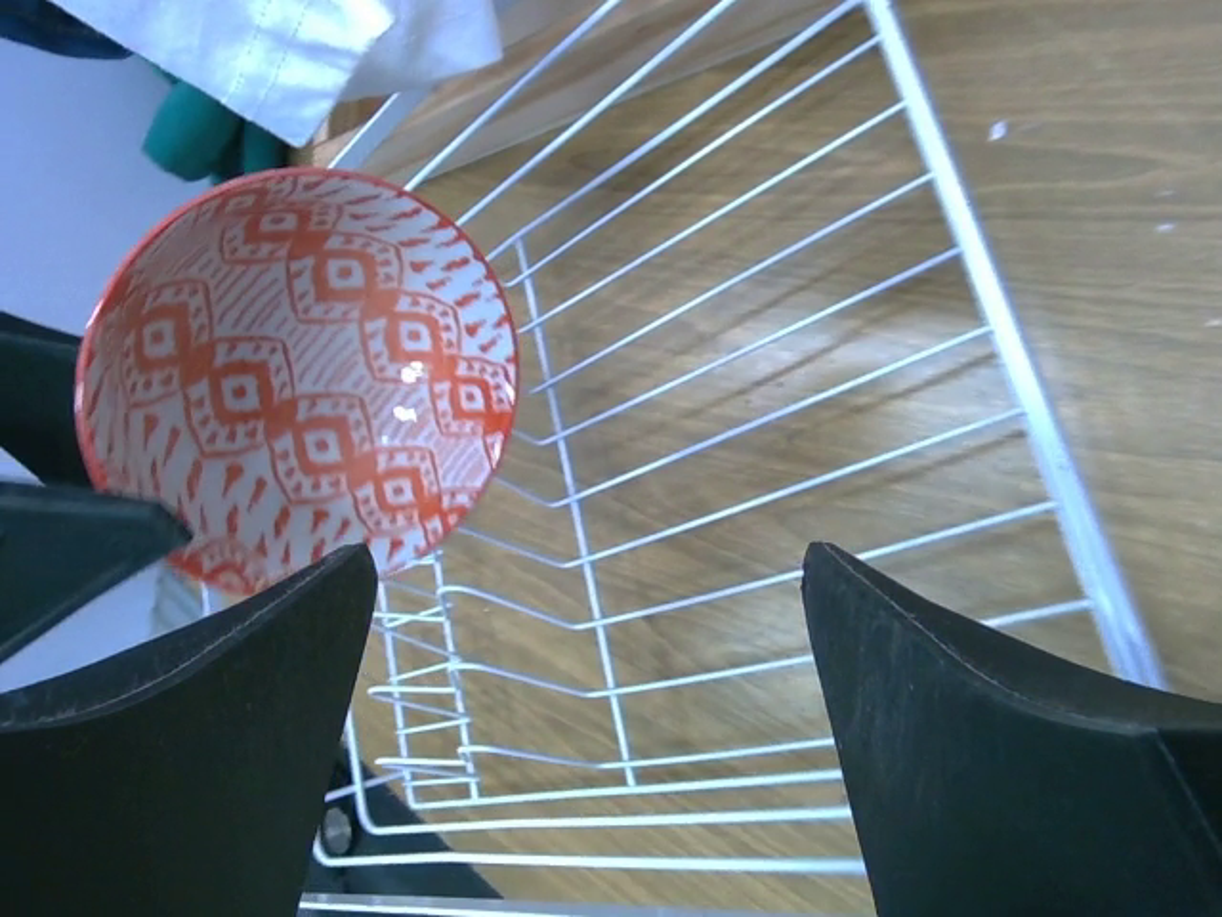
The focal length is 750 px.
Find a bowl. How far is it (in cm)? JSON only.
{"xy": [298, 363], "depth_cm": 23.2}
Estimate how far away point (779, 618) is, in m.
0.308
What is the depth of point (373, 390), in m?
0.244
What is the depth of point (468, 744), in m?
0.424
